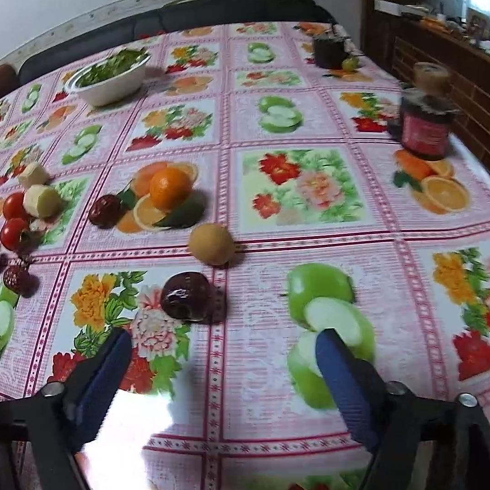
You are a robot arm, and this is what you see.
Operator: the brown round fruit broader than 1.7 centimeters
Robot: yes
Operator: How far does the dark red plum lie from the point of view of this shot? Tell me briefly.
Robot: I'd say 14.1 centimeters.
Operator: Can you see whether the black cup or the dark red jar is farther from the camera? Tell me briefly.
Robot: The black cup sits farther back.
